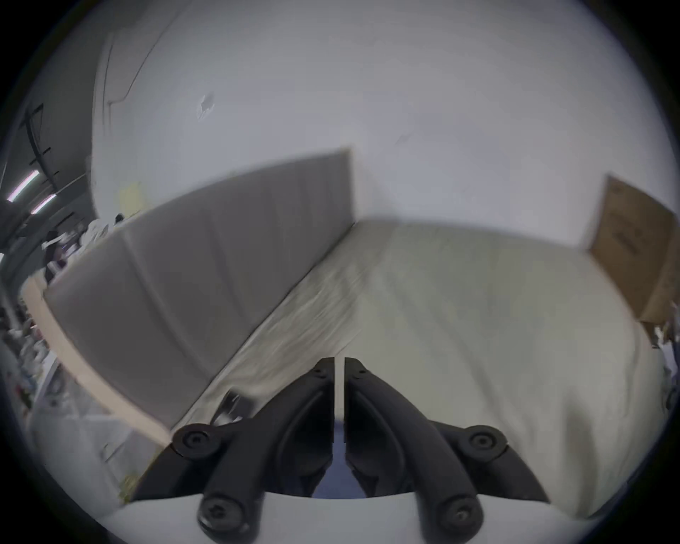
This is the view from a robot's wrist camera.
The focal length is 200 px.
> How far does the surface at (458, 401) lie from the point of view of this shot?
Around 27.0 cm.
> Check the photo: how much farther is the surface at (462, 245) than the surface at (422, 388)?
Around 43.3 cm.
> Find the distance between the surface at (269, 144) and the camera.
Around 103.0 cm.
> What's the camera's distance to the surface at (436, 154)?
Around 76.4 cm.
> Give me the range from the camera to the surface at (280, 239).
Around 51.6 cm.
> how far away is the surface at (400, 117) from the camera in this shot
Around 72.6 cm.
